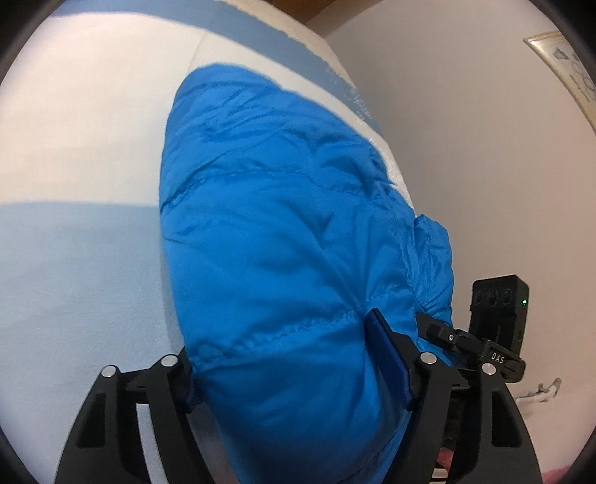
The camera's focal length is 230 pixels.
need distance the spot at (455, 171) to the spot at (300, 423)
Answer in cm. No need to be exact.

76

Next: the spot at (140, 201) or the spot at (455, 171), which is closer to the camera?

spot at (140, 201)

Could you check which is nearer to the camera, the spot at (436, 209) or the spot at (236, 344)?

spot at (236, 344)

The spot at (434, 125) nearer to the lens than the spot at (211, 343)? Return a boolean.

False

